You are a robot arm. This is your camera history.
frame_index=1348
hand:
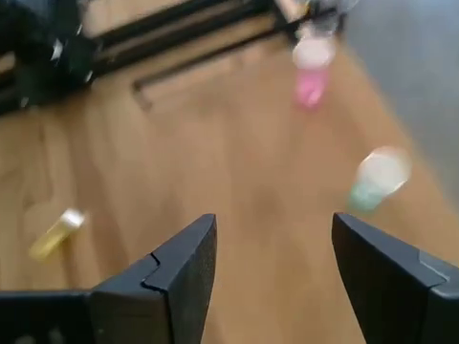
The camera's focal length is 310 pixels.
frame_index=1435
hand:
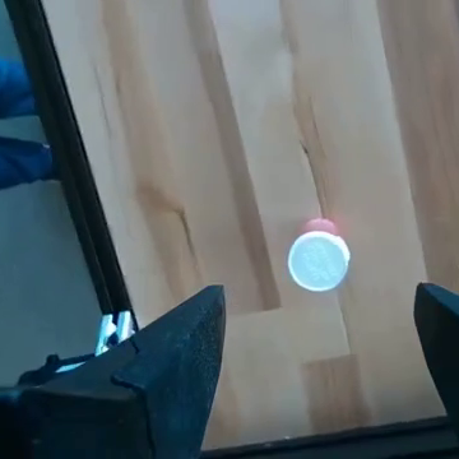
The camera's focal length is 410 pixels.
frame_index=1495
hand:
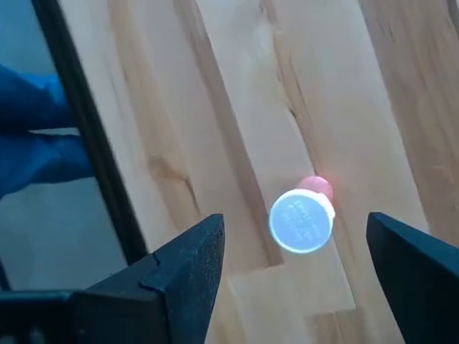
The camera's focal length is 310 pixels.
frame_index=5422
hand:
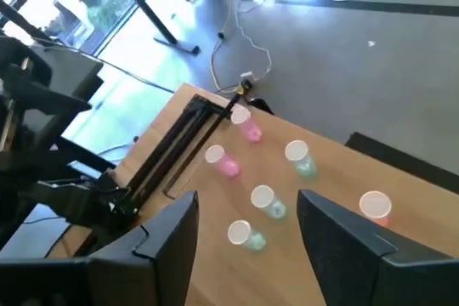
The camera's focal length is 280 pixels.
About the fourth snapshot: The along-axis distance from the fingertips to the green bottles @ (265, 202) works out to 0.17 metres.
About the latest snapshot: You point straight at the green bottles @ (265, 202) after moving 0.03 metres to the right and 0.10 metres down.
